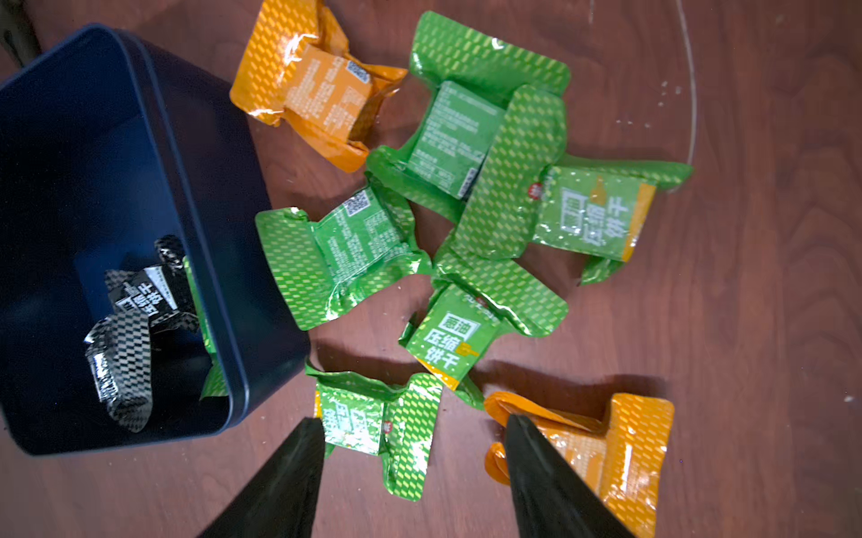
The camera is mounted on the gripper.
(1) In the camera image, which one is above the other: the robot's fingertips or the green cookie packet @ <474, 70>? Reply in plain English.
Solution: The green cookie packet @ <474, 70> appears above the robot's fingertips in the camera image.
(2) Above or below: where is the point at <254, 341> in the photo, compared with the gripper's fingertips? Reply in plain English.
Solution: In the photo, the point at <254, 341> is above the gripper's fingertips.
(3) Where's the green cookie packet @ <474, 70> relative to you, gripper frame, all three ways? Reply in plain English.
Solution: 0.8 inches right, 3.9 inches up and 3.4 inches forward.
